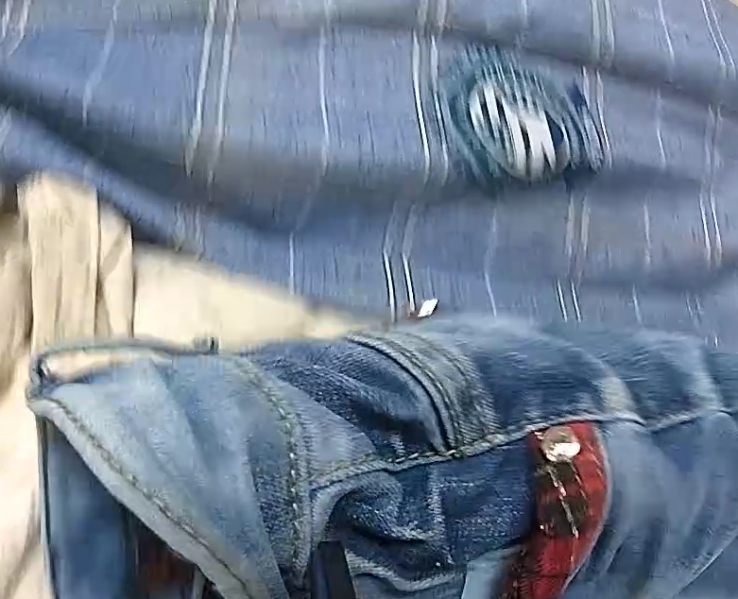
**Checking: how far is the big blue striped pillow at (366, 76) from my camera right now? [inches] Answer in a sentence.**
The depth of the big blue striped pillow at (366, 76) is 16.8 inches.

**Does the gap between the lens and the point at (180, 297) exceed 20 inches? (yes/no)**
no

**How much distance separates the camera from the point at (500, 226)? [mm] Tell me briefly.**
The depth of the point at (500, 226) is 467 millimetres.

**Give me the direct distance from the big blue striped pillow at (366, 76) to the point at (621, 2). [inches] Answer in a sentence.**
The straight-line distance between the big blue striped pillow at (366, 76) and the point at (621, 2) is 10.6 inches.

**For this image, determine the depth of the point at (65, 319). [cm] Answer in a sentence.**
The range from the camera to the point at (65, 319) is 30.3 centimetres.

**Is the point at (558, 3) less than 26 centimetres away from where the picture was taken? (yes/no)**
no

